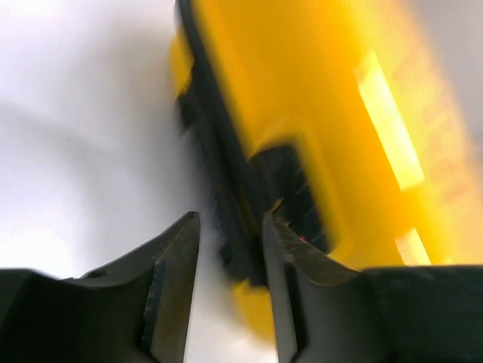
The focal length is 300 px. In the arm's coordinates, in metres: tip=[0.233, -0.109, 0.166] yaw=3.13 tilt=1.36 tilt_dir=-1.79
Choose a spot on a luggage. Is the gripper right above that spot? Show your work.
Luggage: pixel (324, 98)
Going straight down, the gripper lands at: (108, 254)
Offset right in the picture ≈ 0.041 m
Offset up in the picture ≈ 0.074 m
Picture right, in the arm's axes = (cos(yaw), sin(yaw)) = (cos(3.13), sin(3.13)) = (-1.000, 0.012)
Picture up, in the arm's axes = (-sin(yaw), cos(yaw)) = (-0.012, -1.000)
Move = offset right × picture right + offset up × picture up = 0.041 × (-1.000, 0.012) + 0.074 × (-0.012, -1.000) = (-0.042, -0.074) m
Goal = tip + move = (0.233, -0.109) + (-0.042, -0.074) = (0.191, -0.183) m
Distance to move = √((-0.042)² + (-0.074)²) = 0.085 m
Lined up (within 0.02 m)? 0.085 ≥ 0.02, so no
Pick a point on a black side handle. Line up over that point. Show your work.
Black side handle: pixel (290, 192)
Going straight down, the gripper lands at: (108, 254)
Offset right in the picture ≈ 0.059 m
Offset up in the picture ≈ 0.030 m
Picture right, in the arm's axes = (cos(yaw), sin(yaw)) = (cos(3.13), sin(3.13)) = (-1.000, 0.012)
Picture up, in the arm's axes = (-sin(yaw), cos(yaw)) = (-0.012, -1.000)
Move = offset right × picture right + offset up × picture up = 0.059 × (-1.000, 0.012) + 0.030 × (-0.012, -1.000) = (-0.059, -0.029) m
Goal = tip + move = (0.233, -0.109) + (-0.059, -0.029) = (0.174, -0.138) m
Distance to move = √((-0.059)² + (-0.029)²) = 0.066 m
Lined up already (within 0.02 m)? 0.066 ≥ 0.02, so no
